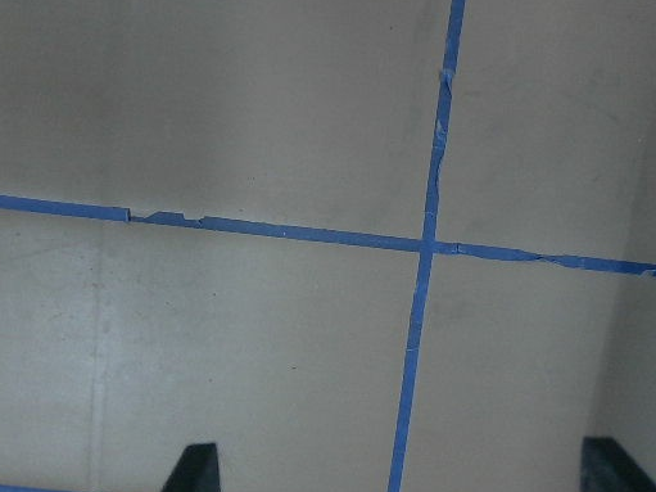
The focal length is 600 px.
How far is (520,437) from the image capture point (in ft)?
1.61

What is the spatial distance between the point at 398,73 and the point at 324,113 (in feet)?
0.21

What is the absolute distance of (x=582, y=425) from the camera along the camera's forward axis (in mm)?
488

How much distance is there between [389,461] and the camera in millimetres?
497

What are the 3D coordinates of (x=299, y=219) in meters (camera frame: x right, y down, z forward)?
(-0.022, -0.021, 0.465)

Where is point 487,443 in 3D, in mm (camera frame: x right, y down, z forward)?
(132, 164, 493)

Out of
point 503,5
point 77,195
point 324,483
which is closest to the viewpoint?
point 503,5

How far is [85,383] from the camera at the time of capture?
0.49 meters

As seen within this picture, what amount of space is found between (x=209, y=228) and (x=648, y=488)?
0.39 meters

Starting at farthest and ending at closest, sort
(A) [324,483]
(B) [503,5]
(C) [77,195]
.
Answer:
(A) [324,483] → (C) [77,195] → (B) [503,5]

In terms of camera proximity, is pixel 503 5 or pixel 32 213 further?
pixel 32 213

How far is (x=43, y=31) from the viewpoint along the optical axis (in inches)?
17.52

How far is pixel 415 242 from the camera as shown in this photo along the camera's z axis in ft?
1.53

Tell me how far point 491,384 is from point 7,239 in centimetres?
39.9

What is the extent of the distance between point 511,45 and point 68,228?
36.5 centimetres

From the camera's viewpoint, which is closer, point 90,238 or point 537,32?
point 537,32

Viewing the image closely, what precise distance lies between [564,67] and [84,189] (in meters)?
0.38

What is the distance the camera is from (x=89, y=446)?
49.9cm

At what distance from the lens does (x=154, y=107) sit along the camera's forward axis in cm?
45.3

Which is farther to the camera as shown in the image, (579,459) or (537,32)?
(579,459)

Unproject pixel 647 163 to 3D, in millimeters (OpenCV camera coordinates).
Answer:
(247, -64, 452)

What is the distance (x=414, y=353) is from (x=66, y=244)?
0.939 feet

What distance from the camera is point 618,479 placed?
12.2cm
